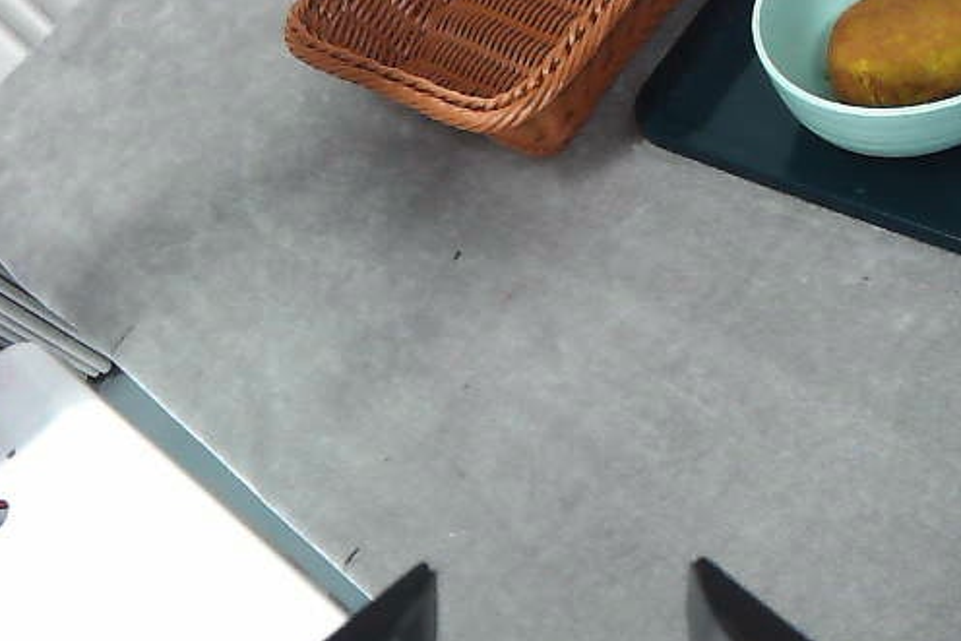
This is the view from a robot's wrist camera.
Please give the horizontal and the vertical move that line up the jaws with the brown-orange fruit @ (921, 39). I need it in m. 0.140 to the right, 0.072 up
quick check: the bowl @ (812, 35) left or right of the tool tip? right
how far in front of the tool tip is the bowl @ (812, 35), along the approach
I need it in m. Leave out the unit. 0.311
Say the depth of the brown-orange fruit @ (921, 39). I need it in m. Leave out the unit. 0.341
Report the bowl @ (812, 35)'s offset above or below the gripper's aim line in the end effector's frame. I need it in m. 0.074 up
